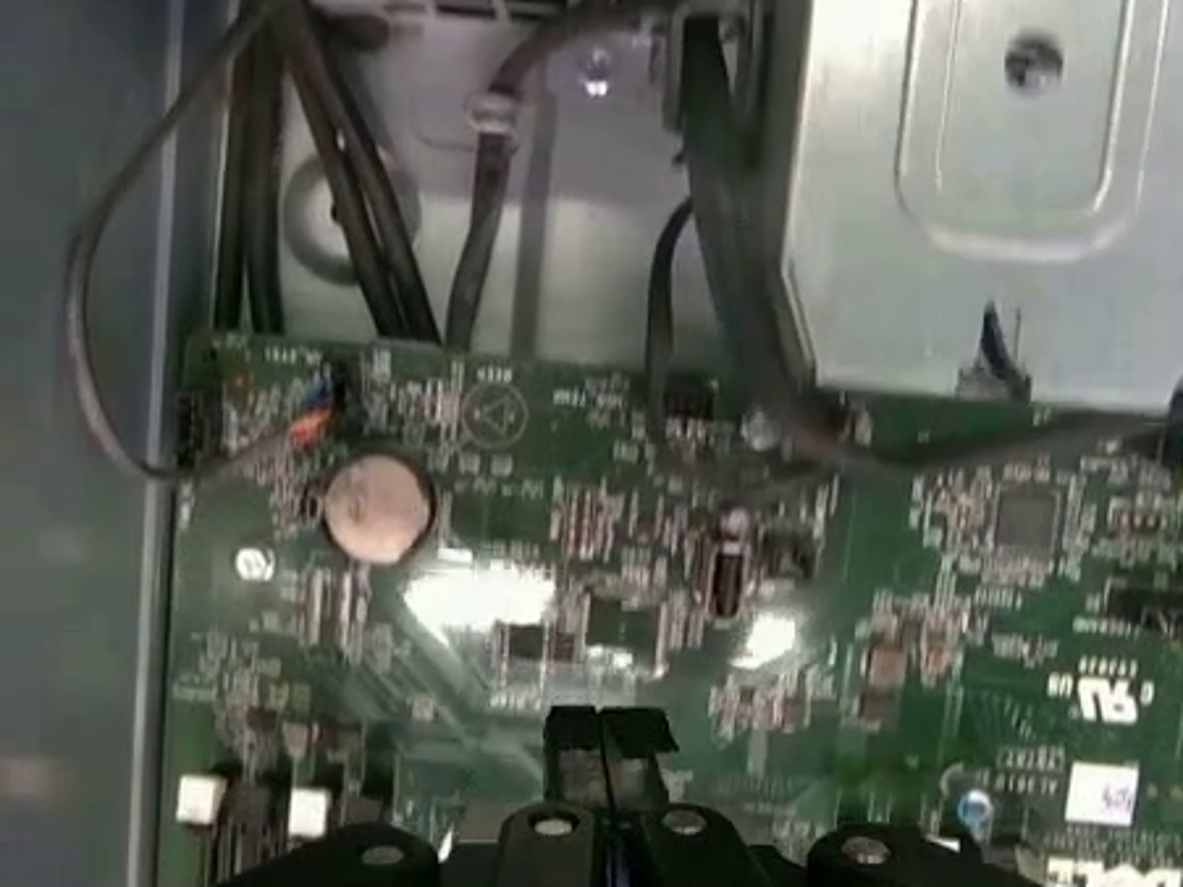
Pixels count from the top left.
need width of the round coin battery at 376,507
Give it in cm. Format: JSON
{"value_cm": 2.2}

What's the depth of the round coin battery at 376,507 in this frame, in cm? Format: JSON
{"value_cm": 19.5}

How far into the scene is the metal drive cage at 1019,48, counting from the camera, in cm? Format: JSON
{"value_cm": 11.0}

